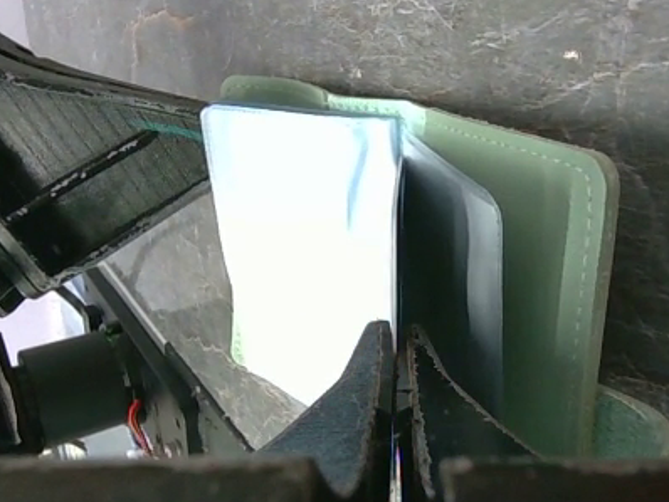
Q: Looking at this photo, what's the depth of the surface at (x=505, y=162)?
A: ~4.9 inches
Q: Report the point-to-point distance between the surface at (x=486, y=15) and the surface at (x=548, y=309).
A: ~2.5 inches
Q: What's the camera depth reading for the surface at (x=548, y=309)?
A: ~4.8 inches
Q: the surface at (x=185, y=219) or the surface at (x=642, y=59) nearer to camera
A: the surface at (x=642, y=59)
